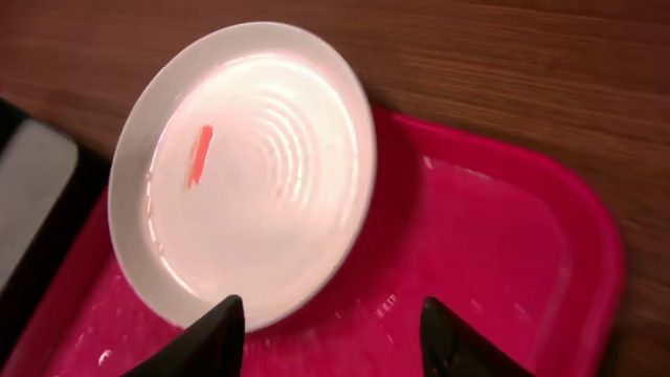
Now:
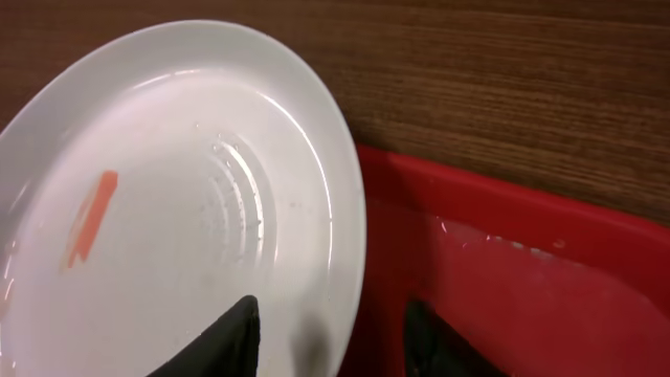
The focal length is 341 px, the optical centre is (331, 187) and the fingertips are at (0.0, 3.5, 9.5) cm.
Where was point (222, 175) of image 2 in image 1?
[285, 128]
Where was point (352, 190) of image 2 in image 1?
[368, 137]
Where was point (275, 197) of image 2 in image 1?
[320, 142]
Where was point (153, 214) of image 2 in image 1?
[236, 155]
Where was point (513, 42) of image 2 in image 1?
[488, 29]
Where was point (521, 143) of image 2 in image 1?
[484, 105]
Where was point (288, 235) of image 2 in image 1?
[328, 166]
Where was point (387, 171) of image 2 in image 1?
[393, 125]
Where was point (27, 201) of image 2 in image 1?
[155, 145]
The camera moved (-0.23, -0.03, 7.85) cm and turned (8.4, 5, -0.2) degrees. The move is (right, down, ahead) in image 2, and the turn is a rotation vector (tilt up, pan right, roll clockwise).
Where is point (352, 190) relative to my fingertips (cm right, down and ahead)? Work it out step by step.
In image 1: (368, 137)
Lens distortion: small
Without the rotation = (368, 137) rotated by (-8.4, -5, 0.2) degrees = (338, 188)
Shift in x = 338 - 352 = -14 px
Pixels from centre = 338 - 331 = 7 px
Depth = (focal length × move right - pixels from centre × move ahead) / shift = (341 × (-0.23) - 7 × 7.85) / (-14) = (-78.43 - 54.95) / (-14) = -133.38 / (-14) = 9.5 cm
Right of the camera = (x - centre x) × depth / focal length = (352 - 331) × 9.5 / 341 = 0.6 cm
Down from the camera = (y - centre y) × depth / focal length = (190 - 187) × 9.5 / 341 = 0.1 cm
From the fingertips = (right, down, depth) - fingertips = (0.6, 0.1, 9.5) - (0.0, 3.5, 9.5) = (0.6, -3.4, 0.0) cm
Would closing now pinch that exact spot? no
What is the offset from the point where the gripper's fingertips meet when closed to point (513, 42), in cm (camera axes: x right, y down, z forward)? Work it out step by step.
In image 1: (488, 29)
Lens distortion: small
Without the rotation = (488, 29) rotated by (-8.4, -5, 0.2) degrees = (446, 91)
Shift in x = 446 - 513 = -67 px
Pixels from centre = 446 - 331 = 115 px
Depth = (focal length × move right - pixels from centre × move ahead) / shift = (341 × (-0.23) - 115 × 7.85) / (-67) = (-78.43 - 902.75) / (-67) = -981.18 / (-67) = 14.6 cm
Right of the camera = (x - centre x) × depth / focal length = (513 - 331) × 14.6 / 341 = 7.8 cm
Down from the camera = (y - centre y) × depth / focal length = (42 - 187) × 14.6 / 341 = -6.2 cm
From the fingertips = (right, down, depth) - fingertips = (7.8, -6.2, 14.6) - (0.0, 3.5, 9.5) = (7.8, -9.7, 5.1) cm
Would closing now pinch that exact spot? no
